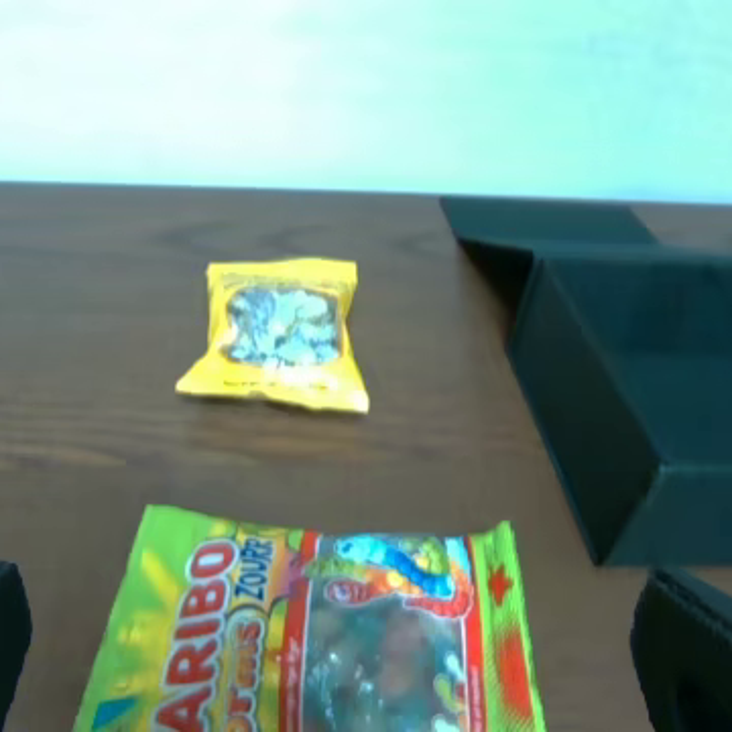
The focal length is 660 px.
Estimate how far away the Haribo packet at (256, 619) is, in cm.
28.8
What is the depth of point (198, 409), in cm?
39.9
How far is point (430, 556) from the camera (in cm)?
30.1
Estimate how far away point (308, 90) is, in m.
0.590
